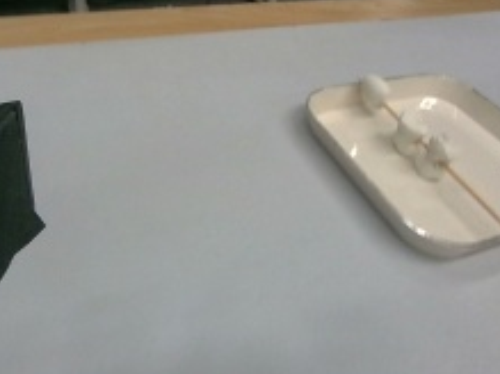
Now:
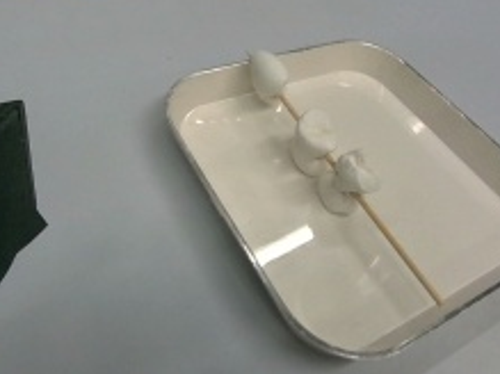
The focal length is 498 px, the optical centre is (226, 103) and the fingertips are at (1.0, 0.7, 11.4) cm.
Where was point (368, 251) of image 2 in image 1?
[453, 203]
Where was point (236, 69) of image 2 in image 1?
[350, 88]
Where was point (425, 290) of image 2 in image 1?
[498, 227]
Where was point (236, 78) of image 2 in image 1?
[350, 94]
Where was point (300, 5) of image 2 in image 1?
[388, 52]
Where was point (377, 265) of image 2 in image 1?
[461, 212]
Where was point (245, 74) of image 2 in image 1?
[356, 91]
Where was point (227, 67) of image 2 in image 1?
[343, 86]
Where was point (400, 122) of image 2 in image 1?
[471, 130]
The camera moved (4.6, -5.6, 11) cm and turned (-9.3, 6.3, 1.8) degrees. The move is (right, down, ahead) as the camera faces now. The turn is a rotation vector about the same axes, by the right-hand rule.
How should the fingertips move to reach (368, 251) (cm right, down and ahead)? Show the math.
In image 1: (453, 203)
Lens distortion: small
Corrected for the turn = (453, 203) rotated by (9.3, -6.3, -1.8) degrees = (388, 112)
Disparity in y = 112 - 251 = -139 px
Pixels from centre = 112 - 103 = 9 px
Depth = (focal length * move down - pixels from centre * move ahead) / disparity = (498 * (-5.6) - 9 * 11) / (-139) = (-2788.8 - 99) / (-139) = -2887.8 / (-139) = 20.8 cm
Right of the camera = (x - centre x) * depth / focal length = (368 - 226) * 20.8 / 498 = 5.9 cm
Down from the camera = (y - centre y) * depth / focal length = (251 - 103) * 20.8 / 498 = 6.2 cm
From the fingertips = (right, down, depth) - fingertips = (5.9, 6.2, 20.8) - (1.0, 0.7, 11.4) = (4.9, 5.5, 9.4) cm
Is that point where the fingertips would close? no
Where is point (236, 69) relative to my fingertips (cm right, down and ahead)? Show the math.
In image 1: (350, 88)
Lens distortion: small
Corrected for the turn = (350, 88) rotated by (9.3, -6.3, -1.8) degrees = (293, 4)
Disparity in y = 4 - 69 = -65 px
Pixels from centre = 4 - 103 = -99 px
Depth = (focal length * move down - pixels from centre * move ahead) / disparity = (498 * (-5.6) - (-99) * 11) / (-65) = (-2788.8 - (-1089)) / (-65) = -1699.8 / (-65) = 26.2 cm
Right of the camera = (x - centre x) * depth / focal length = (236 - 226) * 26.2 / 498 = 0.5 cm
Down from the camera = (y - centre y) * depth / focal length = (69 - 103) * 26.2 / 498 = -1.8 cm
From the fingertips = (right, down, depth) - fingertips = (0.5, -1.8, 26.2) - (1.0, 0.7, 11.4) = (-0.5, -2.5, 14.8) cm
Is that point where the fingertips would close? no
